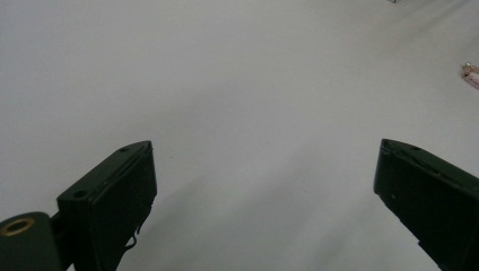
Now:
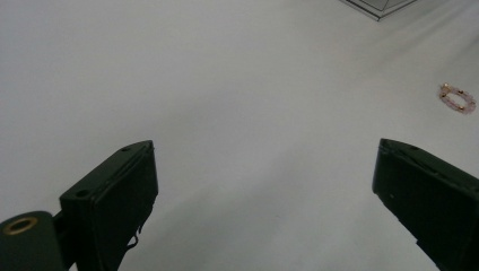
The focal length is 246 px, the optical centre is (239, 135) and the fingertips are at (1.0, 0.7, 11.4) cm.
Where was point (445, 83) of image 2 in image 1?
[467, 63]
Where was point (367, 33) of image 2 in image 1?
[383, 15]
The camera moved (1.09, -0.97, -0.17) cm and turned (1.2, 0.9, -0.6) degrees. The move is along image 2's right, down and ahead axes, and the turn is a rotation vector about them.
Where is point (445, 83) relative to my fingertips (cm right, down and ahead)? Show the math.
Match in image 1: (467, 63)
Lens distortion: small
Without the rotation = (467, 63) rotated by (-1.2, -0.9, 0.6) degrees = (459, 72)
Shift in x = 459 - 445 = 14 px
Pixels from centre = 459 - 239 = 220 px
Depth = (focal length * move right - pixels from centre * move ahead) / shift = (246 * 1.09 - 220 * (-0.17)) / 14 = (268.14 - (-37.4)) / 14 = 305.54 / 14 = 21.8 cm
Right of the camera ~ 18.4 cm
Down from the camera ~ -4.7 cm
Offset = (right, down, depth) - fingertips = (18.4, -4.7, 21.8) - (1.0, 0.7, 11.4) = (17.4, -5.4, 10.4) cm
If I closed now, would that point be between the fingertips? no
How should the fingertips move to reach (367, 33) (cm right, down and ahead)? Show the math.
Match in image 1: (383, 15)
Lens distortion: small
Without the rotation = (383, 15) rotated by (-1.2, -0.9, 0.6) degrees = (378, 24)
Shift in x = 378 - 367 = 11 px
Pixels from centre = 378 - 239 = 139 px
Depth = (focal length * move right - pixels from centre * move ahead) / shift = (246 * 1.09 - 139 * (-0.17)) / 11 = (268.14 - (-23.63)) / 11 = 291.77 / 11 = 26.5 cm
Right of the camera ~ 13.9 cm
Down from the camera ~ -11.2 cm
Offset = (right, down, depth) - fingertips = (13.9, -11.2, 26.5) - (1.0, 0.7, 11.4) = (12.9, -11.9, 15.1) cm
If I closed now, would that point be between the fingertips? no
